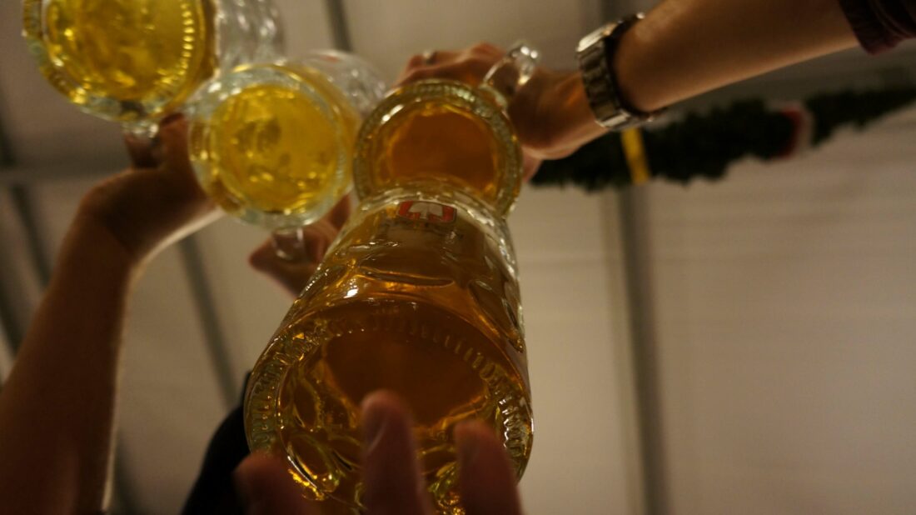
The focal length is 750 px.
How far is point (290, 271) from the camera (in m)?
0.55
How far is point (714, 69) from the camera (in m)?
0.39
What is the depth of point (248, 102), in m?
0.40
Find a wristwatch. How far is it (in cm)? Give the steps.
Pixel: (606, 79)
Edge pixels: (599, 28), (619, 130)
Size in pixels = √((619 − 599)² + (130 − 28)²) = 104 px
True size ≈ 6.0 cm
Depth = focal length × true size / size in pixels = 750 × 6.0 / 104 = 43.3 cm
